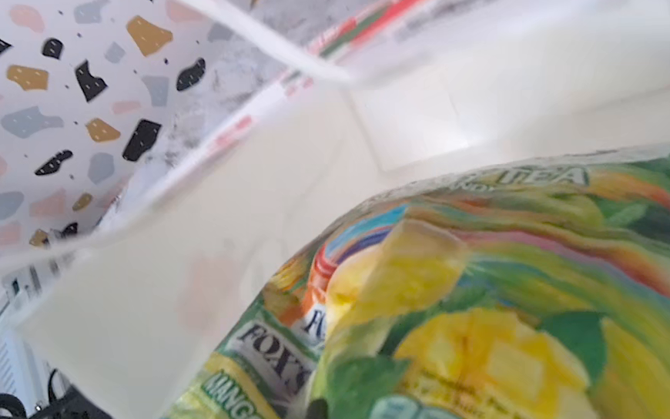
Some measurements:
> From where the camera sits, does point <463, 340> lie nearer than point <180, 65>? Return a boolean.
true
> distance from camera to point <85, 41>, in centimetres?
56.7 centimeters
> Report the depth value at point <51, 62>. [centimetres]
55.7 centimeters
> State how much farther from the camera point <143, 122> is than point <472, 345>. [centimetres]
56.9 centimeters
